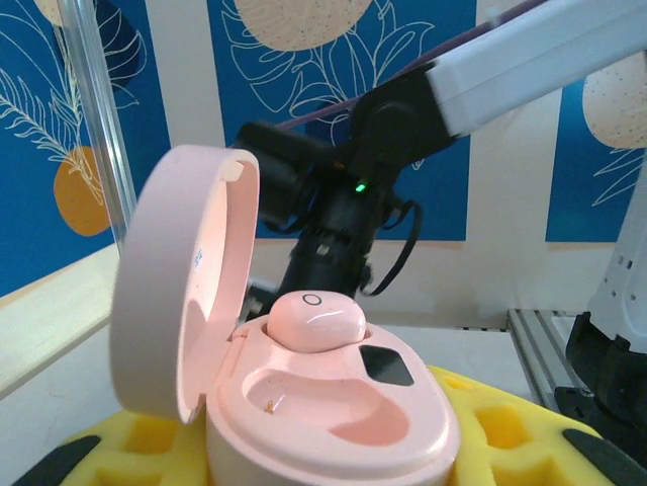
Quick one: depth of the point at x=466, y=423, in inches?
It's about 3 in away.

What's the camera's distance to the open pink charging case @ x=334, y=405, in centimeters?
The camera is 7 cm from the open pink charging case @ x=334, y=405.

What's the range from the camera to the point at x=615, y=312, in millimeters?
Somewhere near 338 mm.

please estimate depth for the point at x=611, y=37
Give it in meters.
Its depth is about 0.25 m.

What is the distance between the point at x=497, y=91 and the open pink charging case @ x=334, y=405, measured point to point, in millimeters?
Approximately 258 mm.

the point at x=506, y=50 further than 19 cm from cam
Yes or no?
Yes.

